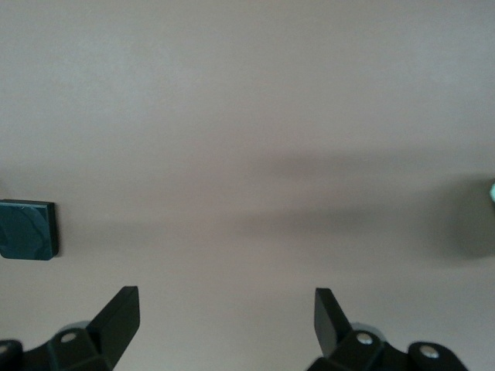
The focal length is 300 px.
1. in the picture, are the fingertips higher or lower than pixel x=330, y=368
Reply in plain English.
The fingertips are higher in the picture.
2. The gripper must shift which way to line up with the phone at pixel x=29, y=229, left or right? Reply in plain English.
Left, judging by the image.
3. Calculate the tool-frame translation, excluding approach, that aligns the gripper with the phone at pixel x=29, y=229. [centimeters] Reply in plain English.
It's 29.0 cm left and 2.7 cm down.
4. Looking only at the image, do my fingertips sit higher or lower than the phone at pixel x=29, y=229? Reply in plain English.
The fingertips are lower in the image.
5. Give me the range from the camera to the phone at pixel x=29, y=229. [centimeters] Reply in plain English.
It's 40.8 cm away.
